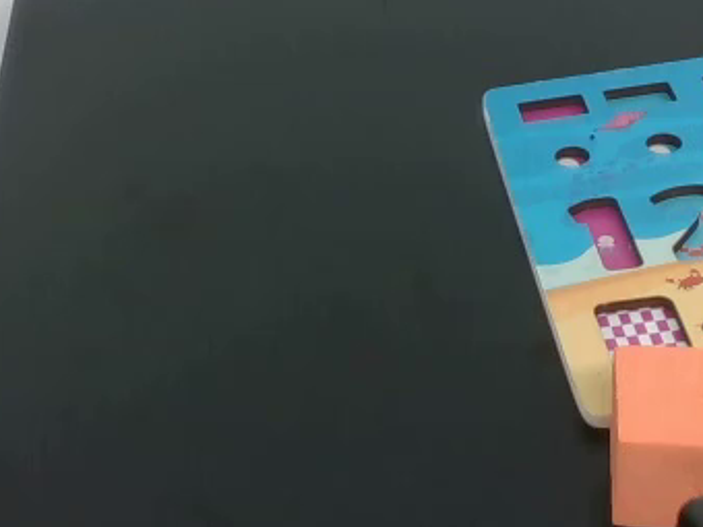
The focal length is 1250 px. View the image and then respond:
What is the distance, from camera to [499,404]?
1.220ft

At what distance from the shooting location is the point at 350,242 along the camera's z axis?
1.428 ft

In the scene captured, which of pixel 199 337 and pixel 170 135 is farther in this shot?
pixel 170 135

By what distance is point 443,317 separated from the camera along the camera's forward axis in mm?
402

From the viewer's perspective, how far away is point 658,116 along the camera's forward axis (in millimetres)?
477

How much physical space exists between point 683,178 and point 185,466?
0.20 meters

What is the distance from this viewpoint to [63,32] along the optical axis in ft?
1.87

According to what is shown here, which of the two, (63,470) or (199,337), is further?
(199,337)

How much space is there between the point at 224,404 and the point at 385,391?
0.160 feet

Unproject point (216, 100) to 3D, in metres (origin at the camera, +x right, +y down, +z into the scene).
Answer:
(-0.056, -0.067, 0.515)

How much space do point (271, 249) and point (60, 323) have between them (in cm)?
7.6

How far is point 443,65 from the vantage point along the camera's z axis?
52.2 cm

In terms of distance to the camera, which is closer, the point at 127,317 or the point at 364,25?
the point at 127,317

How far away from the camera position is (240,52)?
54.3cm

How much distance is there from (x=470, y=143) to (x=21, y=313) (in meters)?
0.18

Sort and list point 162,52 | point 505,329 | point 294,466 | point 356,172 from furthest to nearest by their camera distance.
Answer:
point 162,52 → point 356,172 → point 505,329 → point 294,466

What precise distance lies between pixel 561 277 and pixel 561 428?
6.5 centimetres

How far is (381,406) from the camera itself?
0.37 metres

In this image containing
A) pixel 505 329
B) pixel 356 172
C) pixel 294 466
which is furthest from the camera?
pixel 356 172

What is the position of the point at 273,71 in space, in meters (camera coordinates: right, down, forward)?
(-0.033, -0.081, 0.529)

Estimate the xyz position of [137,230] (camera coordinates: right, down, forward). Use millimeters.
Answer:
(-77, -12, 449)

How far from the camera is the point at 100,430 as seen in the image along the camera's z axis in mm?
374

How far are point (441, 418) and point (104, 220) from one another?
15.8 centimetres
